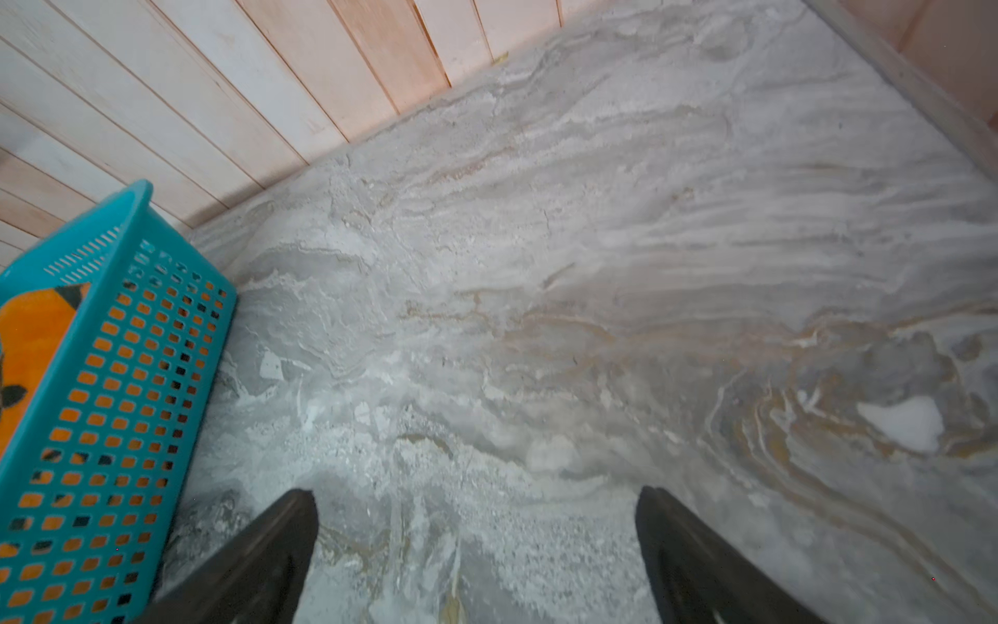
<question>what's the side-to-side gap from the fingers to the teal basket @ 95,460
(Unit: cm) Round it.</question>
<answer>left 25</answer>
<question>Checking: how far is the teal basket @ 95,460 from my camera right now, in cm? Round it.</question>
<answer>23</answer>
